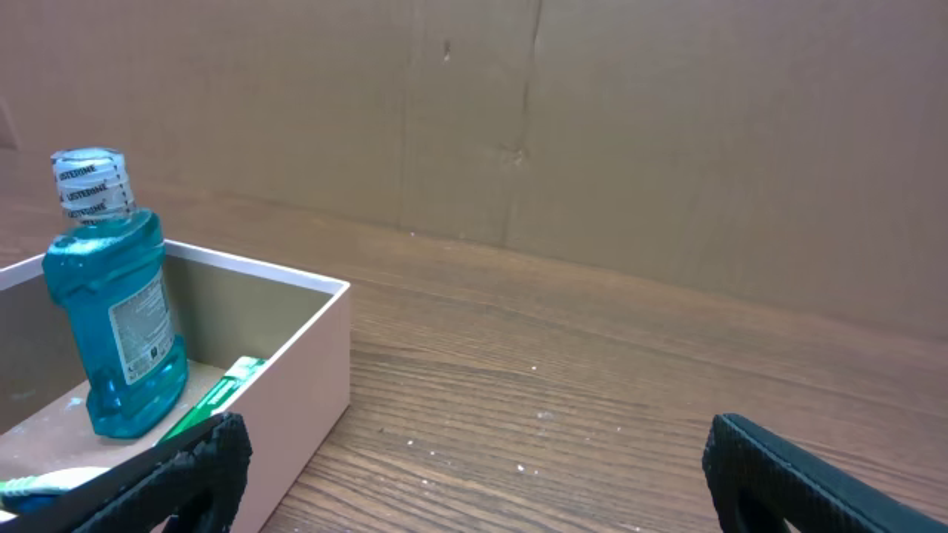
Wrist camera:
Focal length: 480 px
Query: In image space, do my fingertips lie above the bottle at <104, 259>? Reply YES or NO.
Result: NO.
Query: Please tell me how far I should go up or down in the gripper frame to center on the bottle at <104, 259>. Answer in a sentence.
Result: The up/down offset of the bottle at <104, 259> from the tool axis, in the gripper's own frame, is 1.3 inches down.
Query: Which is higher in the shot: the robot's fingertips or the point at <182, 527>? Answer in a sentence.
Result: The robot's fingertips are higher in the shot.
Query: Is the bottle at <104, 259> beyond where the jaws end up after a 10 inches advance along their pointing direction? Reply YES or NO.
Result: NO
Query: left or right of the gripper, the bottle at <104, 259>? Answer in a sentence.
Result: To reach the bottle at <104, 259>, the hand has to go left.
